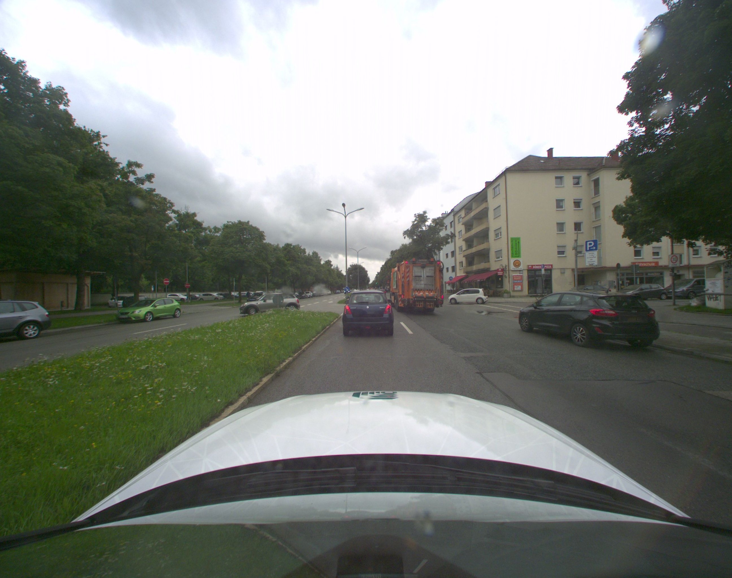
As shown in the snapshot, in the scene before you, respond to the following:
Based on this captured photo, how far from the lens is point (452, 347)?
6.86m

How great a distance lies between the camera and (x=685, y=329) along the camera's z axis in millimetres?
8488

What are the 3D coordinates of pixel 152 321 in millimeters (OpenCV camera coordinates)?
(-13926, 2132, 17481)

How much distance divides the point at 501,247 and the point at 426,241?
9373mm

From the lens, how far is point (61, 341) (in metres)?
9.77

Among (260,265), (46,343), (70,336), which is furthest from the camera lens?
(260,265)

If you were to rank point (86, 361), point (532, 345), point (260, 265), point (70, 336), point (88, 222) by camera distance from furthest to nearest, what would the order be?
1. point (260, 265)
2. point (88, 222)
3. point (70, 336)
4. point (532, 345)
5. point (86, 361)

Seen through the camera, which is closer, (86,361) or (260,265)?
(86,361)

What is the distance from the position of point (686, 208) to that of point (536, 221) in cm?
2348

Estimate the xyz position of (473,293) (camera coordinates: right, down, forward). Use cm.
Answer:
(936, 60, 2512)

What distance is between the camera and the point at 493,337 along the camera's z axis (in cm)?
850

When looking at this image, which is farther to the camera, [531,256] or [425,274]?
[531,256]

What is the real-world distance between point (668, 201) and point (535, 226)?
22.1 metres

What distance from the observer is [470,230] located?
4651 cm

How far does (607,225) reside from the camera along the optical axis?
3046 cm

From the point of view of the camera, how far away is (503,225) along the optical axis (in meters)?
33.5

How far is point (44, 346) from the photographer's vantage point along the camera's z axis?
29.5 ft

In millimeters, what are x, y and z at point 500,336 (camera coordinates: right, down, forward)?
(4024, 1507, 8538)

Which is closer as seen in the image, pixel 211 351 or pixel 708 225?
pixel 211 351

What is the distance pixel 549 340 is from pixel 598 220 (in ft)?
108

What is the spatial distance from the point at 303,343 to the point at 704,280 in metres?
17.8

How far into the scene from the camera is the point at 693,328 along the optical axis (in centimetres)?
853

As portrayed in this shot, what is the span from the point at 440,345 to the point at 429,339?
1.05 metres
